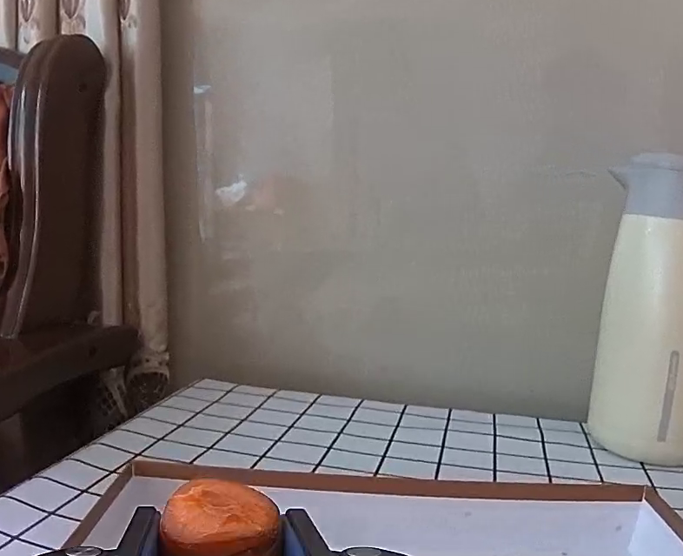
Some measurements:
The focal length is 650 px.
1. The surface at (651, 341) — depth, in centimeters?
52.3 cm
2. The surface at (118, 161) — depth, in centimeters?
71.7 cm
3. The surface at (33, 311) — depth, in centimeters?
59.7 cm
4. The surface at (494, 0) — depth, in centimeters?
66.3 cm
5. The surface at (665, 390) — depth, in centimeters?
51.4 cm
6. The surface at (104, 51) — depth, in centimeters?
69.8 cm
